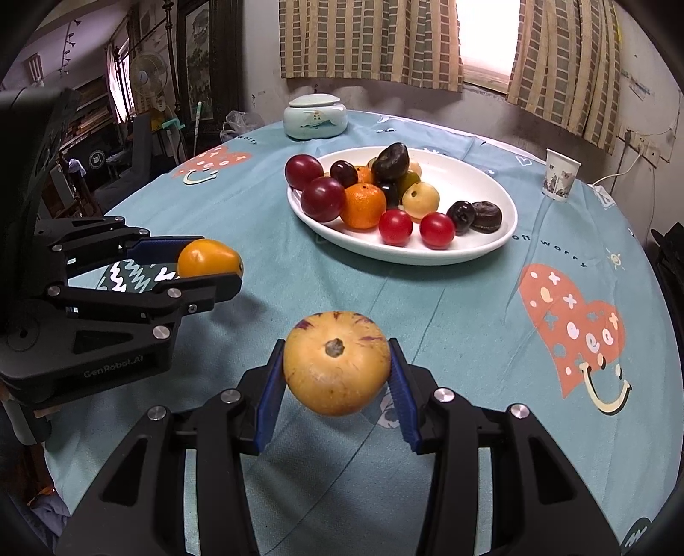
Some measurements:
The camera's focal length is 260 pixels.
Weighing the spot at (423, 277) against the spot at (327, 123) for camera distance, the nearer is the spot at (423, 277).
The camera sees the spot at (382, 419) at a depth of fourteen centimetres.
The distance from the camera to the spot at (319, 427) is thirteen centimetres.
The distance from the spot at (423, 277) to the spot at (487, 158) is thirty-nine centimetres.
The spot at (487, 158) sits forty-two centimetres from the camera.
